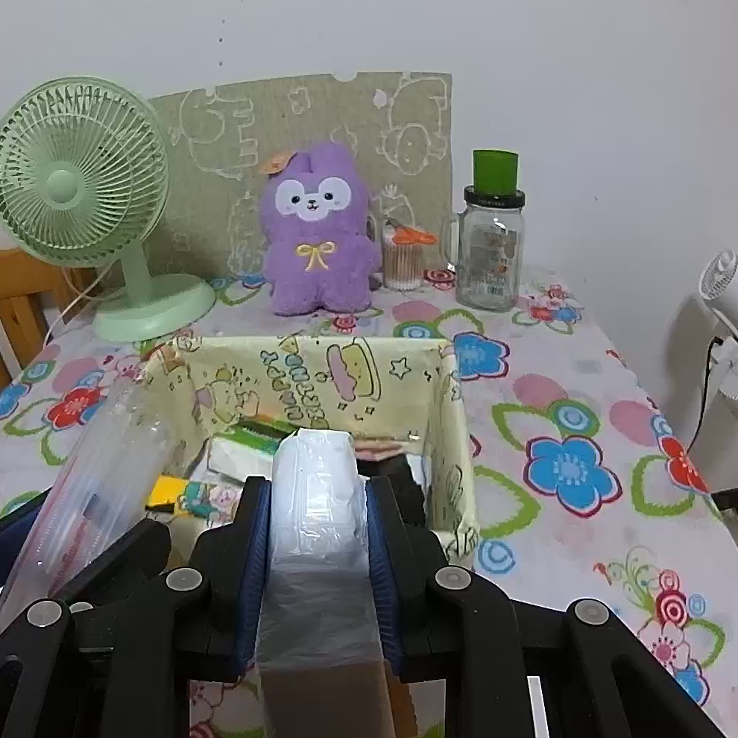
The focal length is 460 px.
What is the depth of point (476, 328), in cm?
48.7
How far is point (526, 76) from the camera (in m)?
0.471
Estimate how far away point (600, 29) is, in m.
0.404
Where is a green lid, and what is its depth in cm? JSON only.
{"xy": [495, 169], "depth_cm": 43.3}
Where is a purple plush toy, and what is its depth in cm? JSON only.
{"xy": [320, 256], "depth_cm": 51.1}
